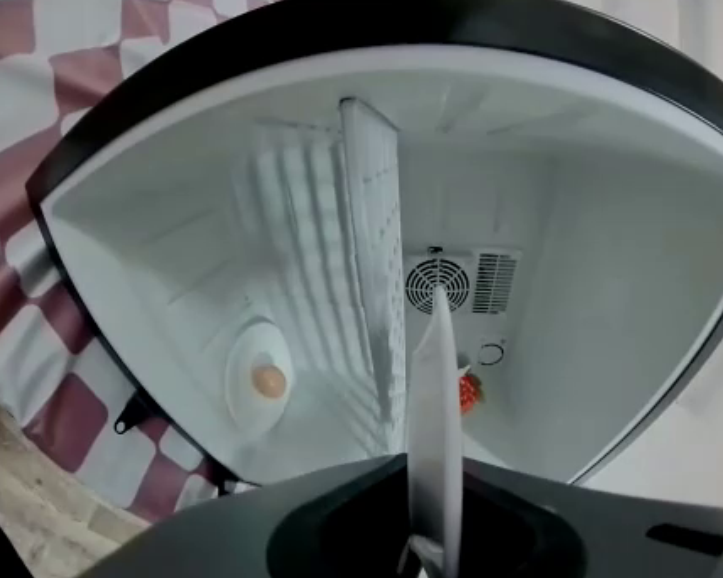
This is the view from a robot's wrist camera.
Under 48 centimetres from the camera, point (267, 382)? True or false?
True
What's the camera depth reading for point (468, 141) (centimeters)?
21.9 centimetres
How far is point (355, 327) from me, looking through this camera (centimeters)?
35.1 centimetres
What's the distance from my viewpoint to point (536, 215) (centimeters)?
23.8 centimetres
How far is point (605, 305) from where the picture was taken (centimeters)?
14.9 centimetres
